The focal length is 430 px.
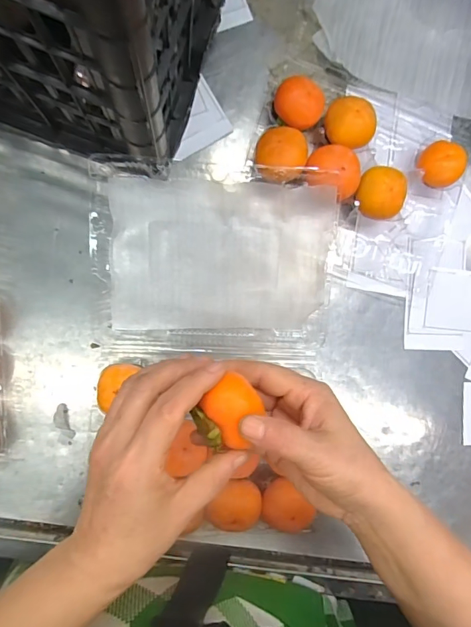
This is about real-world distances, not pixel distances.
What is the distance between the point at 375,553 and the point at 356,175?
1.051 ft

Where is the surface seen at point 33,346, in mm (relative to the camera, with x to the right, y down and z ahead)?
(-199, 33, 425)

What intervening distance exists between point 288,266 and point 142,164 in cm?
16.2

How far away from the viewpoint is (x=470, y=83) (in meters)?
0.452

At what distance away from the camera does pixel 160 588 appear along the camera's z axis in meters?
0.331

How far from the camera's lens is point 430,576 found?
10.67 inches

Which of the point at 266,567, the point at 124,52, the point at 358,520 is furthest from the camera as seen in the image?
the point at 266,567

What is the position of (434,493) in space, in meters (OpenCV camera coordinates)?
(0.218, 0.198, 0.473)

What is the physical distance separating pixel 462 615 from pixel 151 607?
0.206 metres

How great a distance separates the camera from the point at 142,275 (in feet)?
1.351

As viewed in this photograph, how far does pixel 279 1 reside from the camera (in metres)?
0.448

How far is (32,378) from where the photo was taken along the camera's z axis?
42.2cm

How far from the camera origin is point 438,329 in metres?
0.473

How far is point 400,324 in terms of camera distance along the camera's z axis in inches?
18.54

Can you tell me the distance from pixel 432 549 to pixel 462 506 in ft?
0.822

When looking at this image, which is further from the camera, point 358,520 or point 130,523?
point 358,520

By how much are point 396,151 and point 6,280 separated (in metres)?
0.424

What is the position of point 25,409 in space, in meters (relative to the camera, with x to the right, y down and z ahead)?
(-0.206, 0.094, 0.424)

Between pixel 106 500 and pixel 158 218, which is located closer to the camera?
pixel 106 500

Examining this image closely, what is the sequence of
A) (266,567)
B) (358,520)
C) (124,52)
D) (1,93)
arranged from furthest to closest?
(266,567), (1,93), (358,520), (124,52)

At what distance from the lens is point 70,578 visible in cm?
24.4

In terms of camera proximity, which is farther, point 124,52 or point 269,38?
point 269,38

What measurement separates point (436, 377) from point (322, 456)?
0.914ft
